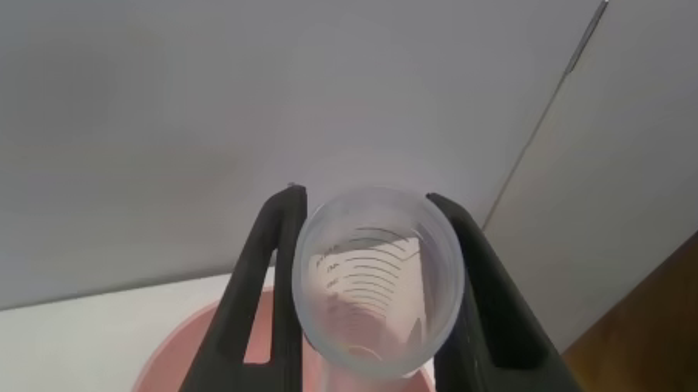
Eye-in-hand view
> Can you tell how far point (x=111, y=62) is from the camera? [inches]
8.3
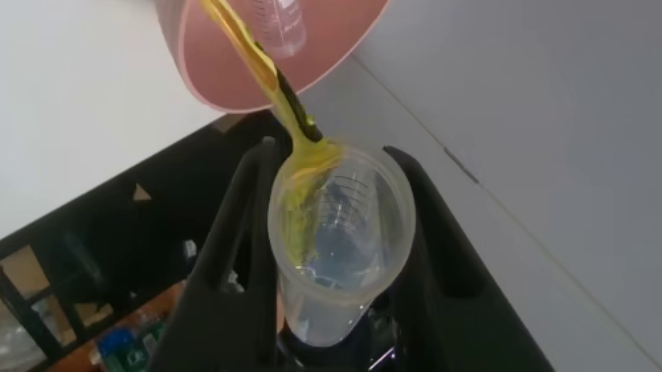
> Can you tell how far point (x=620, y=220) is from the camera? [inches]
12.4
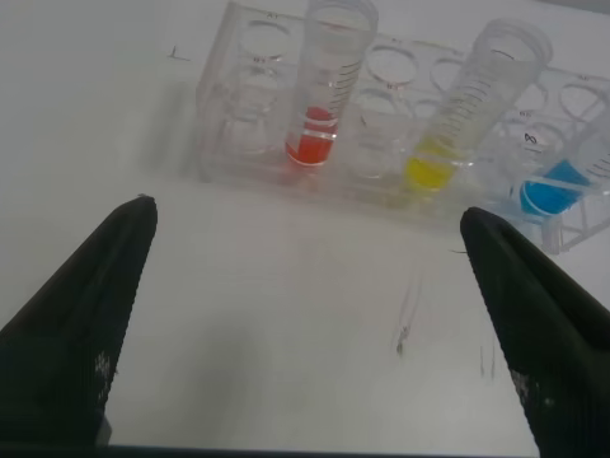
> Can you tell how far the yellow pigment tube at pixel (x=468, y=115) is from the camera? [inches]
8.3
